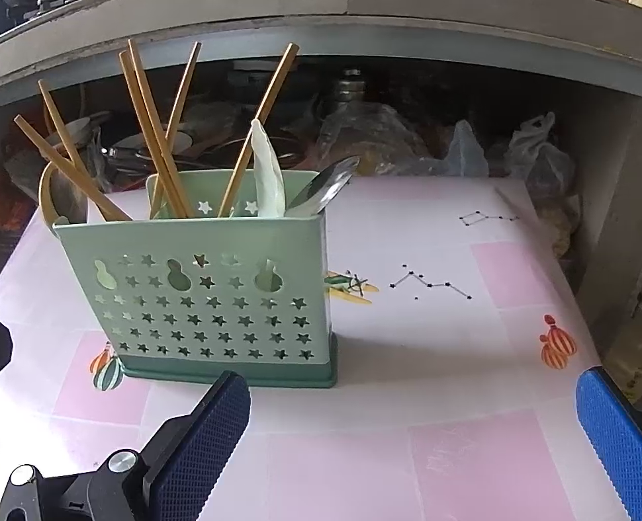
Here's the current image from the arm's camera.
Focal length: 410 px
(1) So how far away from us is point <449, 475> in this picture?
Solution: Looks like 22.1 centimetres.
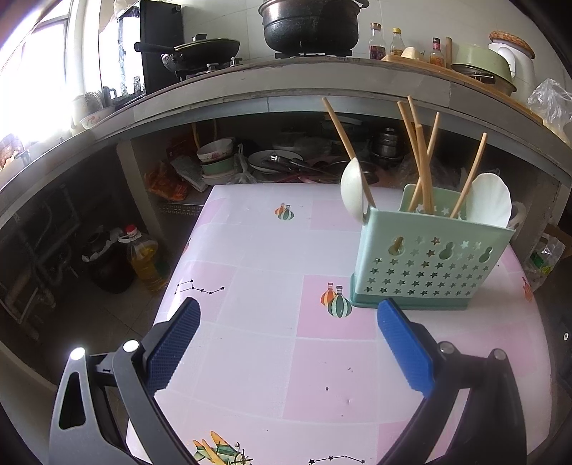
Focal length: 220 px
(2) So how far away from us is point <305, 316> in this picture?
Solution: Looks like 25.5 centimetres.
